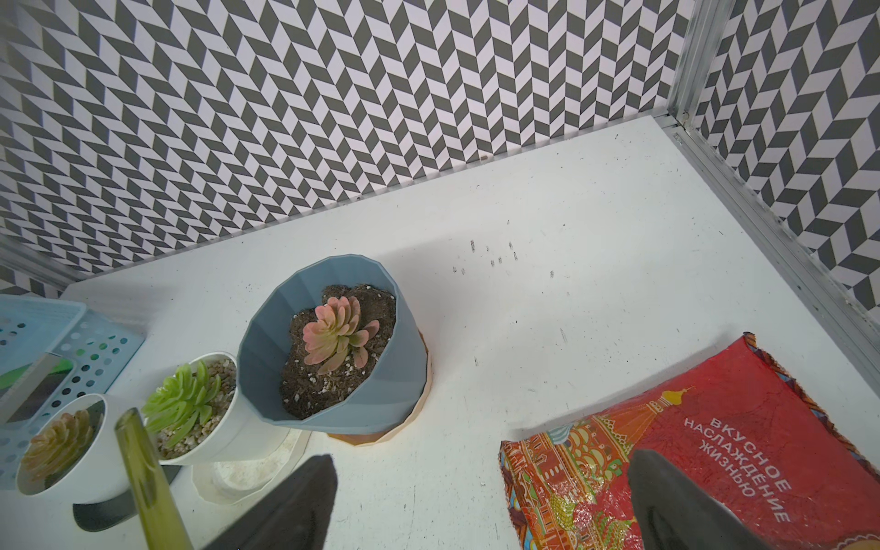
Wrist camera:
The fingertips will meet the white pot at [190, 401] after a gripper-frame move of 22.8 centimeters to the left, 10.8 centimeters down and 12.5 centimeters forward.
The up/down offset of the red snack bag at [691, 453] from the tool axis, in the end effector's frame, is 10.3 centimeters down.
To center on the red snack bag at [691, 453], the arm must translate right.
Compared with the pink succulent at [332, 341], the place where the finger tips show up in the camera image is lower.
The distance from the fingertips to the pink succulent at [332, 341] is 17.8 centimeters.
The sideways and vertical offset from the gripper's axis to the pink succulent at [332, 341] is 10.1 centimeters to the left and 5.7 centimeters down.
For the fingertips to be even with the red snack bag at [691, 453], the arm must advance 8.1 centimeters.
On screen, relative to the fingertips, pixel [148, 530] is lower.
